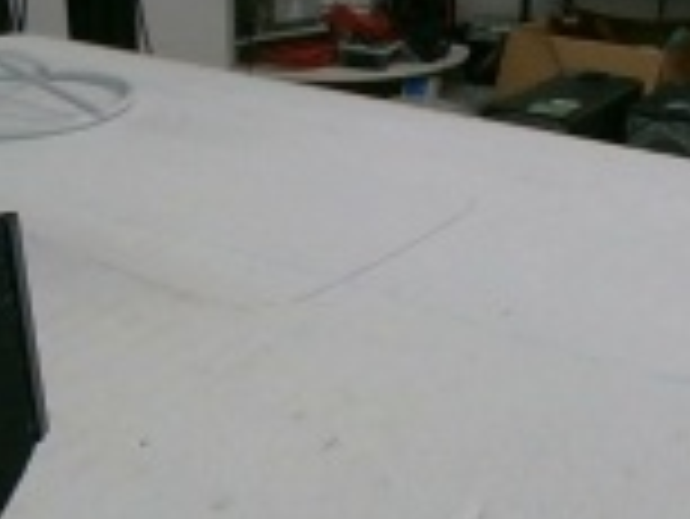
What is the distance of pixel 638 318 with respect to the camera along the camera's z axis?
297mm

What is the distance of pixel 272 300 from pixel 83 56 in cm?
40.2

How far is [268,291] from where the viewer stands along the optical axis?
1.038 feet

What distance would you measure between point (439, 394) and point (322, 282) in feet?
0.258

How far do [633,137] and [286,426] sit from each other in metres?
1.656

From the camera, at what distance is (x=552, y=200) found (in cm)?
39.3

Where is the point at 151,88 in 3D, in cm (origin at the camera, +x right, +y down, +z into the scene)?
(-11.2, -10.0, 57.2)

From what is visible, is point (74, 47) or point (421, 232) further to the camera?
point (74, 47)

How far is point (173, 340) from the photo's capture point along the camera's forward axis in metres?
0.285

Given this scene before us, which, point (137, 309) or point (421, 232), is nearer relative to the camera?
point (137, 309)

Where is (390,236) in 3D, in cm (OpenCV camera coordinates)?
(1.7, -0.9, 36.0)

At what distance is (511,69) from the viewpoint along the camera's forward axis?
278.3 centimetres

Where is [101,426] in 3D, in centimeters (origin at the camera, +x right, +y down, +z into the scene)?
(-5.9, 4.0, 24.4)

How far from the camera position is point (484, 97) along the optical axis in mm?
3088

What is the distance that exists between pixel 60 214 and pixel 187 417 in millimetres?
159

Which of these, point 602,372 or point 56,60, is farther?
point 56,60

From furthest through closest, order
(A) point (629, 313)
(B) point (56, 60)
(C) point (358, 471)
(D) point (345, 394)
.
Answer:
(B) point (56, 60) > (A) point (629, 313) > (D) point (345, 394) > (C) point (358, 471)

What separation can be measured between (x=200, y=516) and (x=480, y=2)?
342.3 cm

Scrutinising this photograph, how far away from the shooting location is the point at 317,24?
3.121 metres

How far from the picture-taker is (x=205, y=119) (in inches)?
20.09

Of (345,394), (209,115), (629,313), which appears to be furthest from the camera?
(209,115)

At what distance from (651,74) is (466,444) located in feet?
7.866

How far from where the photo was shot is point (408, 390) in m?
0.259
